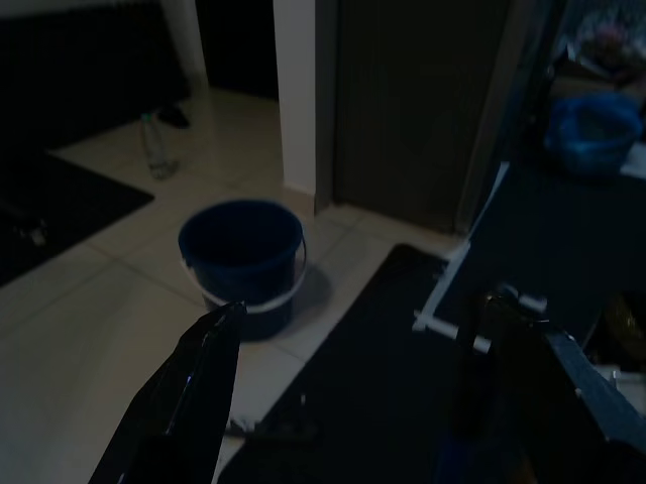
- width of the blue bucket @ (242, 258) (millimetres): 233
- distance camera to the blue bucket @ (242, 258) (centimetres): 100.8
